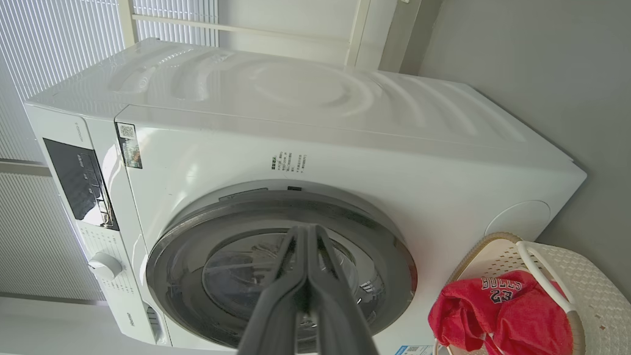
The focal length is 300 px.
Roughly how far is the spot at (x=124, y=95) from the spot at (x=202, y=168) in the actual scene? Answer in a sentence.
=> The real-world distance between the spot at (x=124, y=95) and the spot at (x=202, y=168) is approximately 17.2 cm.
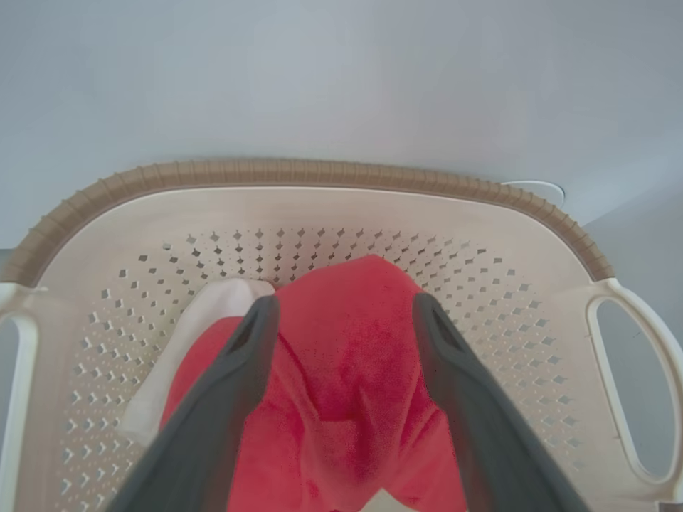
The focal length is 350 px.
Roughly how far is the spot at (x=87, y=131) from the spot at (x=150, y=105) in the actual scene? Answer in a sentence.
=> The real-world distance between the spot at (x=87, y=131) and the spot at (x=150, y=105) is approximately 3.5 cm.
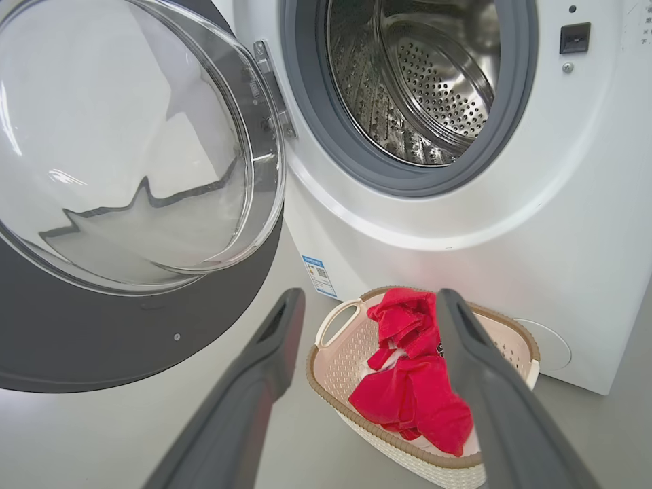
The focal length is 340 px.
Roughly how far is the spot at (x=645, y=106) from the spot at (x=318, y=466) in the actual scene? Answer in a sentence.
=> The real-world distance between the spot at (x=645, y=106) and the spot at (x=318, y=466) is approximately 60.0 cm.
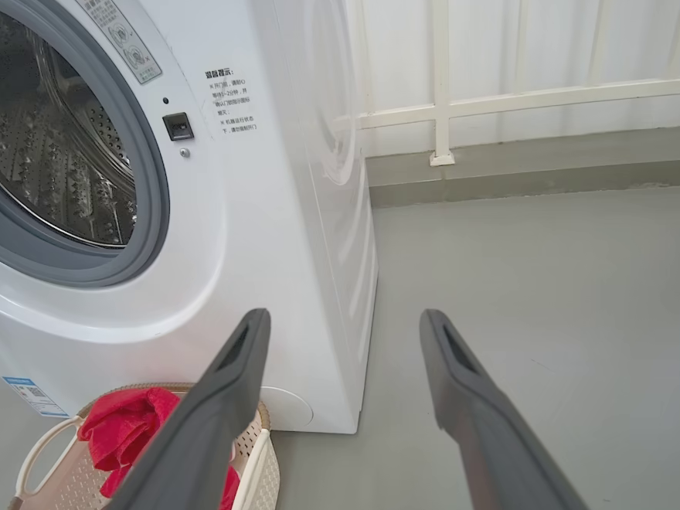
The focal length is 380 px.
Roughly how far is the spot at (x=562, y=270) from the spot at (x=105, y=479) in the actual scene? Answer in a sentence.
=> The real-world distance between the spot at (x=562, y=270) and the spot at (x=105, y=479) is approximately 93.9 cm.
